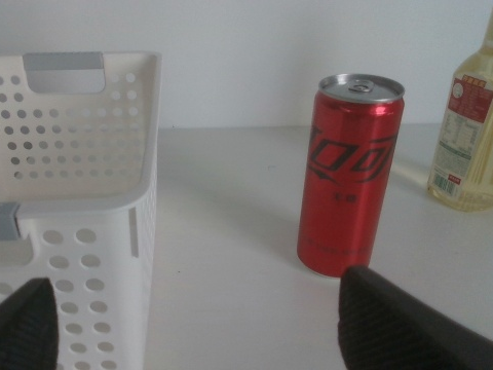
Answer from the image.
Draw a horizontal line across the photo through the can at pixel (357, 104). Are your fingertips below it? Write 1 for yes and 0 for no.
1
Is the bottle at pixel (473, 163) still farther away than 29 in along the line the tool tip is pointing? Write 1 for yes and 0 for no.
0
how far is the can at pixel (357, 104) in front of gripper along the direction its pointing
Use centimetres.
18.8
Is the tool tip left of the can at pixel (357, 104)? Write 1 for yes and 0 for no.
1
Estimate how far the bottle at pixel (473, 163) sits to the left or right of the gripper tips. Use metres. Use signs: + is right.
0.260
